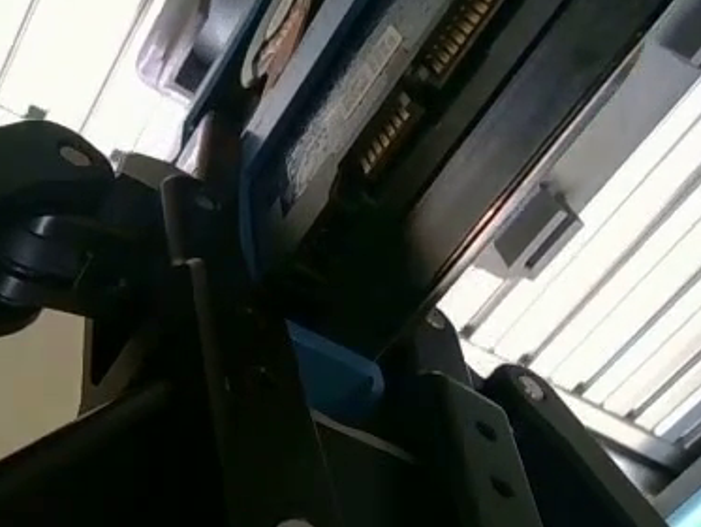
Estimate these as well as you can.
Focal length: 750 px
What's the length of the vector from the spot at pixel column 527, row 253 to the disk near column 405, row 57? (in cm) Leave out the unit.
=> 24.2
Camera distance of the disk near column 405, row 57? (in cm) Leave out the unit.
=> 10.8
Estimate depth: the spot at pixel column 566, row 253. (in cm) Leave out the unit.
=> 37.7
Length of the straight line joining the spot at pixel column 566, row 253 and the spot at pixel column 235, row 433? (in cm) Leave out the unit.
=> 32.4
